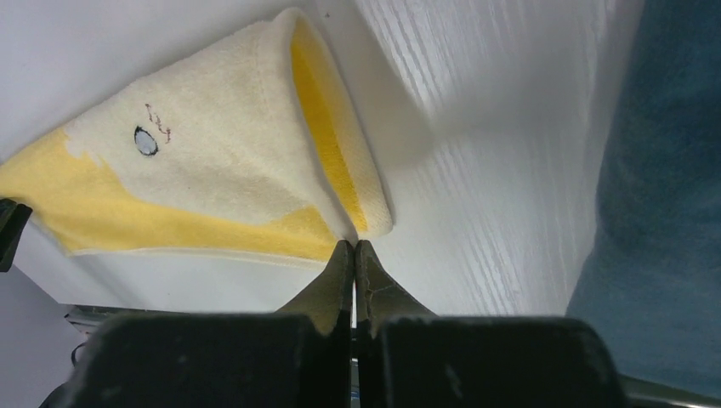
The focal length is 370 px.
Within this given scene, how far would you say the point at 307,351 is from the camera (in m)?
0.04

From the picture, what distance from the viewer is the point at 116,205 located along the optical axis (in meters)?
0.31

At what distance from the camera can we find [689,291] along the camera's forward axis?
0.368 ft

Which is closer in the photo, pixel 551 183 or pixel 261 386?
pixel 261 386

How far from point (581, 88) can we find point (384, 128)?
79 millimetres

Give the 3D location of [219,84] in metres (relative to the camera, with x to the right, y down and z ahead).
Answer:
(-0.064, -0.056, 0.169)

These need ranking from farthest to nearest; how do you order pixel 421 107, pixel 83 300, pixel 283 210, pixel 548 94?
1. pixel 83 300
2. pixel 283 210
3. pixel 421 107
4. pixel 548 94

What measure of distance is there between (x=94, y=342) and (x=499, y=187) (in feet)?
0.52

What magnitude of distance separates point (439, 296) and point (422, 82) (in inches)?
5.23

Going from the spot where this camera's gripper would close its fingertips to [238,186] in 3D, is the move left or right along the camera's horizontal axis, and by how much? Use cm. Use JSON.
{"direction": "left", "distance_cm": 6.7}

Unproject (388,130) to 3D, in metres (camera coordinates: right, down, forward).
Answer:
(0.014, -0.035, 0.170)

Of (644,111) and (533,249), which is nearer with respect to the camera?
(644,111)

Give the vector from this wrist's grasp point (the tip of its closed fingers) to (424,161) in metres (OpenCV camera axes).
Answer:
(0.032, -0.037, 0.023)

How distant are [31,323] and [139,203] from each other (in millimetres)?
660

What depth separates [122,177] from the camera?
0.887ft

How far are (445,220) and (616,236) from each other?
3.17 inches

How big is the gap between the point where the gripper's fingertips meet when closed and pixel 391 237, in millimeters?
66

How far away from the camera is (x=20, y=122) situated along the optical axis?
31.8 cm

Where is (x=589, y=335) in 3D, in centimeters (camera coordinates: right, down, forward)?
(2.1, 1.2, 3.4)

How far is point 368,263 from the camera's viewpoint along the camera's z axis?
113mm

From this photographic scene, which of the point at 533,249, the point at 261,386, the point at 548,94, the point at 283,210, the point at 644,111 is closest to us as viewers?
the point at 261,386

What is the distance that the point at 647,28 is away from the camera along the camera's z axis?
95mm

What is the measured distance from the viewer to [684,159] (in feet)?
0.31

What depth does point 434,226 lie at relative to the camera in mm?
195

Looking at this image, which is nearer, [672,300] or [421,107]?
[672,300]

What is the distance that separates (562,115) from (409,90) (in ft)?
0.20

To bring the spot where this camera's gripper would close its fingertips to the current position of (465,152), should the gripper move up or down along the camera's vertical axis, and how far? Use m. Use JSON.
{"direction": "up", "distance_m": 0.040}
